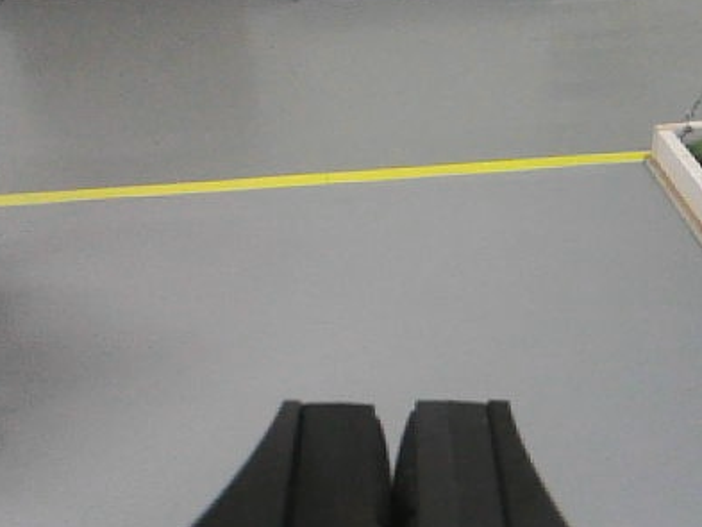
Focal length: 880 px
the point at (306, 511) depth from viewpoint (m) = 0.1
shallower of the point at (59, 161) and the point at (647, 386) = point at (647, 386)
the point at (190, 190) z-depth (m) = 2.1
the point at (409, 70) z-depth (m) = 2.7
